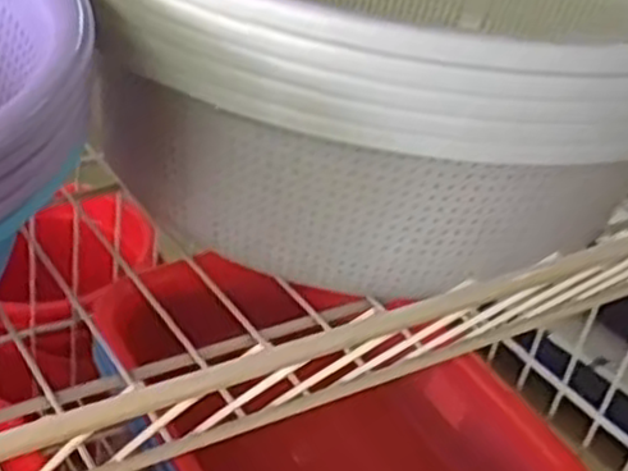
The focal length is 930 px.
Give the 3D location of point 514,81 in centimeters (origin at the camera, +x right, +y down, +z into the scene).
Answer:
(5.9, -4.6, 29.5)

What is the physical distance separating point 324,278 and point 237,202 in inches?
1.93

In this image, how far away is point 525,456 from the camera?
650 millimetres

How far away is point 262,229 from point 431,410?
37.4 cm

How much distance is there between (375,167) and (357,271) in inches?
2.24

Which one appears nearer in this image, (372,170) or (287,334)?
(372,170)

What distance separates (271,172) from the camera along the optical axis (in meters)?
0.364

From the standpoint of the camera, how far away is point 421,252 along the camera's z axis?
0.383 metres

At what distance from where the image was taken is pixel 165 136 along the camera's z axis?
1.252 ft

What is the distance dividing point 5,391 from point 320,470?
0.850ft

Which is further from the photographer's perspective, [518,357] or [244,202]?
[518,357]

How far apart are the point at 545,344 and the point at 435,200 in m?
0.311

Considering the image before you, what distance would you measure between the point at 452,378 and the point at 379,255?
337mm

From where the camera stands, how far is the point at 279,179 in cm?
36.5

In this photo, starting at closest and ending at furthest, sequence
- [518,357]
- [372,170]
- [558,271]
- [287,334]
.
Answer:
[558,271], [372,170], [287,334], [518,357]

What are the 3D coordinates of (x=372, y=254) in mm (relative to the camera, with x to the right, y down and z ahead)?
(23, 8, 383)

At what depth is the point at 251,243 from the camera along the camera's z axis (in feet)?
1.281

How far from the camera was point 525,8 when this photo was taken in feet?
1.883

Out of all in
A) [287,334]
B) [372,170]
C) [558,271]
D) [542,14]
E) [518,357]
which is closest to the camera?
[558,271]

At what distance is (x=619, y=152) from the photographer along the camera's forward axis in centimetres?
36.0

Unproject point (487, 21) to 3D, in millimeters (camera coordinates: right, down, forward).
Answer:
(100, -125, 580)

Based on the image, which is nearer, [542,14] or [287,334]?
[287,334]

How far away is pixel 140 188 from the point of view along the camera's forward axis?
0.421 metres
